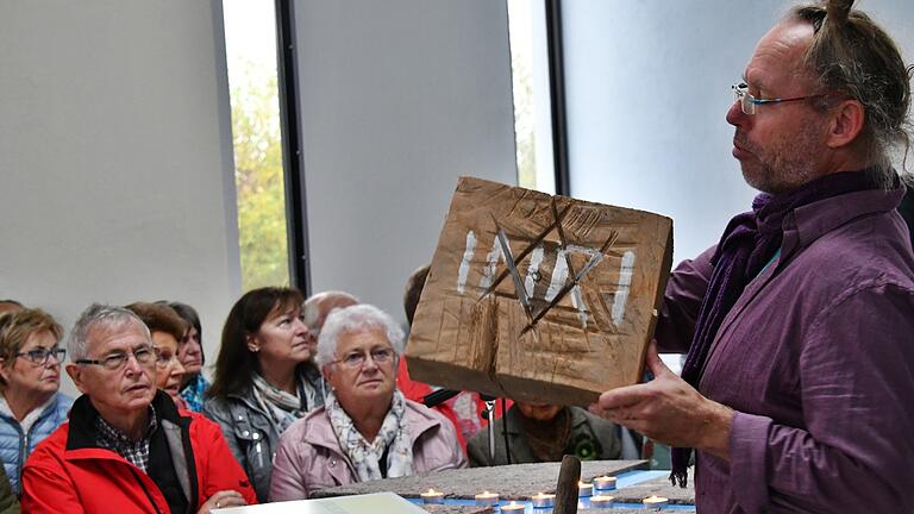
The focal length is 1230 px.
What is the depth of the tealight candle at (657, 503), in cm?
268.4
